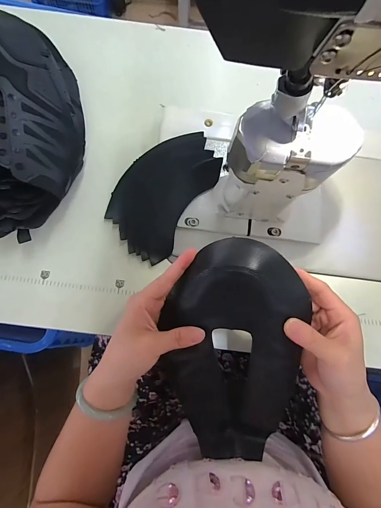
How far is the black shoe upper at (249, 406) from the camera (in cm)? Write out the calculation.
Edge pixels: (256, 240), (202, 456)
True span ~ 23.1 cm
Span in the image = sqrt((256 - 202)**2 + (456 - 240)**2) = 223 px
Focal length ~ 280 px
Distance from the camera = focal length * true span / span in the image = 280 * 23.1 / 223 = 29.0 cm
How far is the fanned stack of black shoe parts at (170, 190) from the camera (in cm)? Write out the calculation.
Edge pixels: (203, 133), (128, 251)
True span ~ 19.3 cm
Span in the image = sqrt((203 - 128)**2 + (251 - 133)**2) = 140 px
Distance from the camera = focal length * true span / span in the image = 280 * 19.3 / 140 = 38.6 cm
